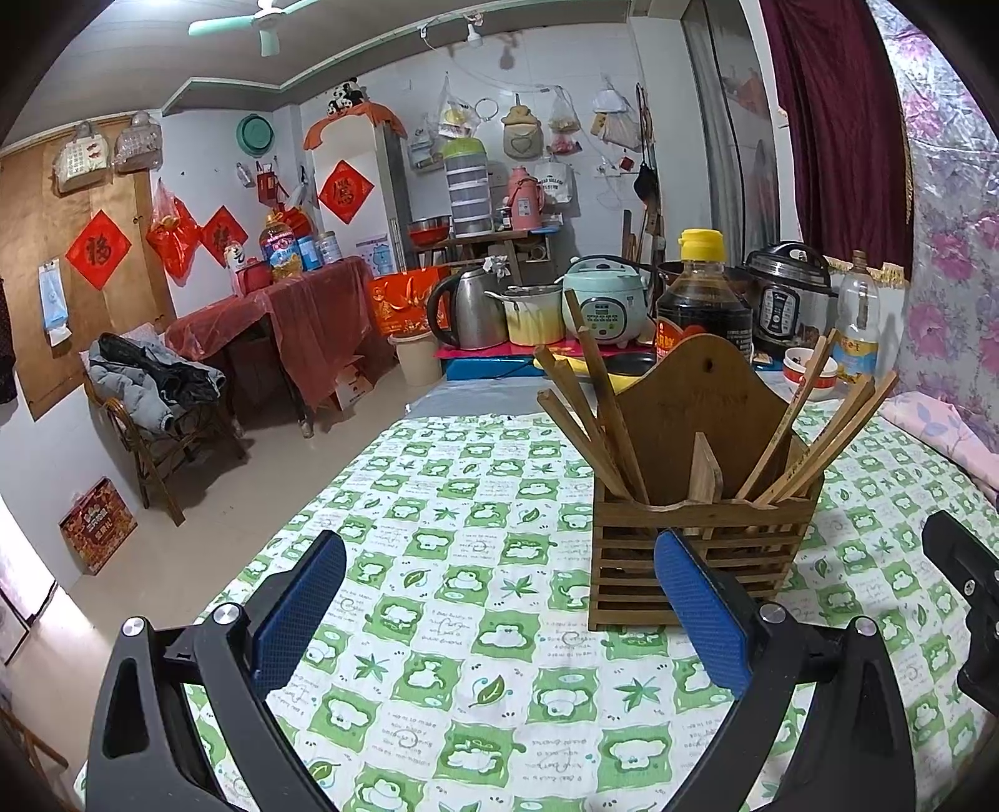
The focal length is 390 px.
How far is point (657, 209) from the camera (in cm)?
189.4
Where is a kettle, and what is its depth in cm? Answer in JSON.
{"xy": [476, 316], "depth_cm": 100.4}
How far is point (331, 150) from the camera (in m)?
1.82
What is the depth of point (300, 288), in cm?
145.0
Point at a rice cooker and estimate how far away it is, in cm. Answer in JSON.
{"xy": [609, 286], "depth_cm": 84.3}
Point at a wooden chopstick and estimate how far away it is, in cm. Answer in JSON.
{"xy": [549, 401], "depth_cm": 15.6}
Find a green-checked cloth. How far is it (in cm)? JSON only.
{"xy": [452, 681], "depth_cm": 22.0}
